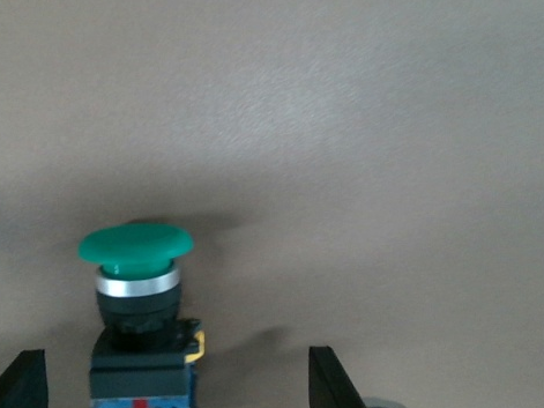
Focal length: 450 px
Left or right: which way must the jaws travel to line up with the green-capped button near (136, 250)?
Relative to the end effector, the green-capped button near (136, 250) falls on the left.

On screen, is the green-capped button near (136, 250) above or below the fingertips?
In the picture, the green-capped button near (136, 250) is above the fingertips.

